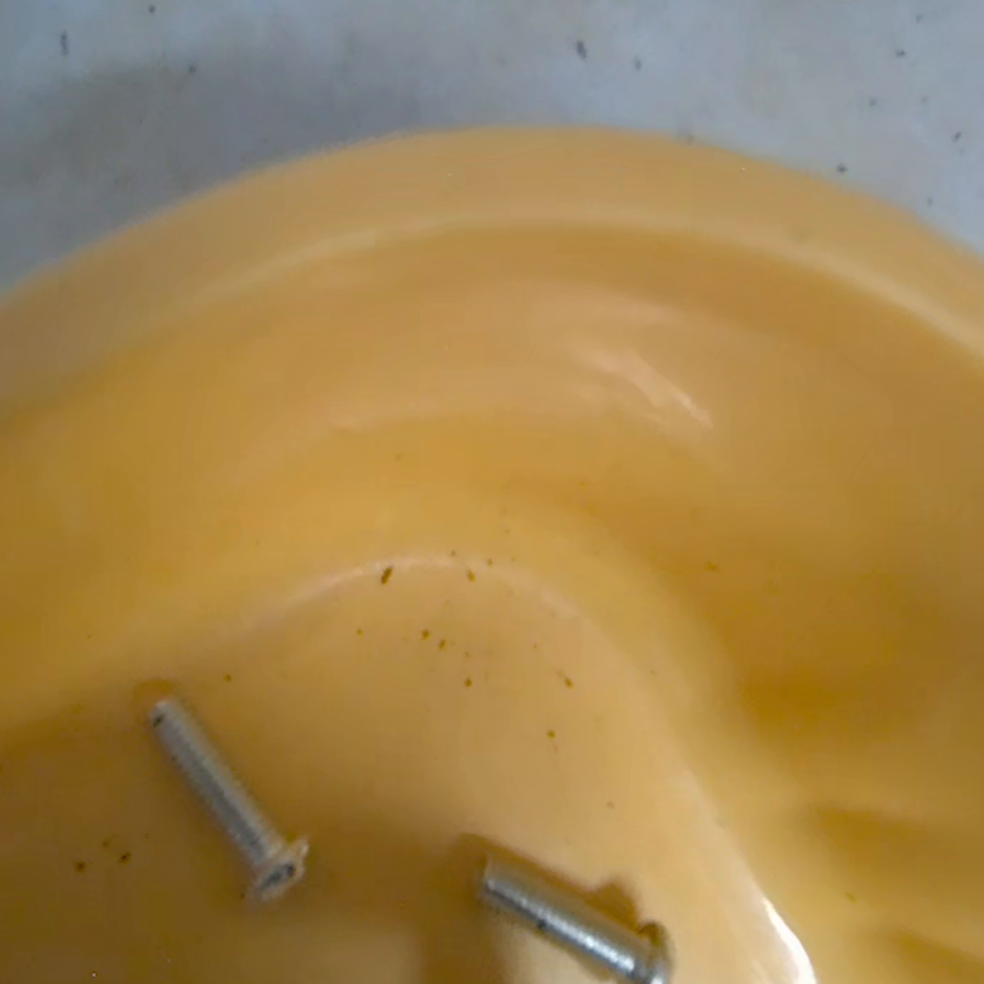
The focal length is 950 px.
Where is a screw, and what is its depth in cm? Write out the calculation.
Position in the image: (272, 855)
Opposite edges: (178, 699), (288, 887)
Size in the image = sqrt((288 - 178)**2 + (887 - 699)**2) = 218 px
True size ~ 2.3 cm
Distance = focal length * true size / size in the image = 950 * 2.3 / 218 = 10.0 cm
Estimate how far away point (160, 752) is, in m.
0.104
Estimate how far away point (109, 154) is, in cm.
11.7
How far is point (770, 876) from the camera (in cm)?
10.8
